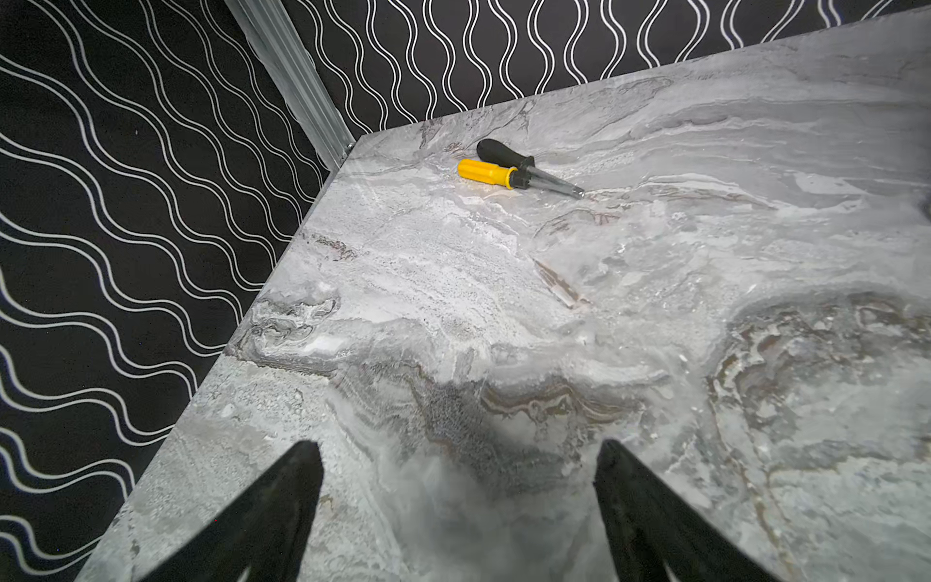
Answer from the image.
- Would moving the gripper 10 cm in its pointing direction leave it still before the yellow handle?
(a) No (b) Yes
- (b) Yes
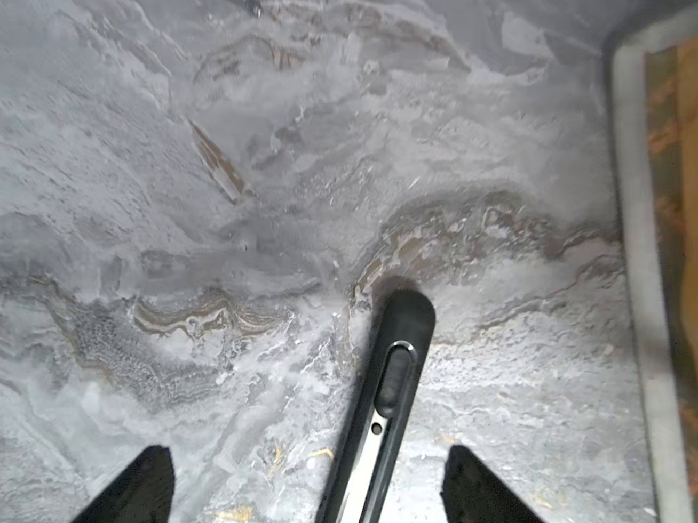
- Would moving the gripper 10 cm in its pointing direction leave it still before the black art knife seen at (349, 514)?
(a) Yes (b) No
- (b) No
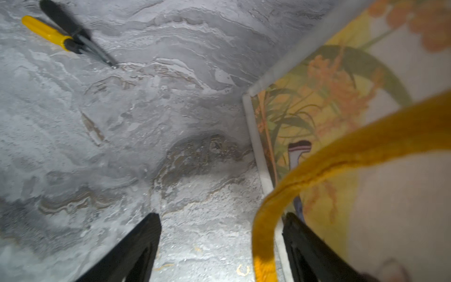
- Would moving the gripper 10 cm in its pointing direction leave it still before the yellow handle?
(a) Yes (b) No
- (a) Yes
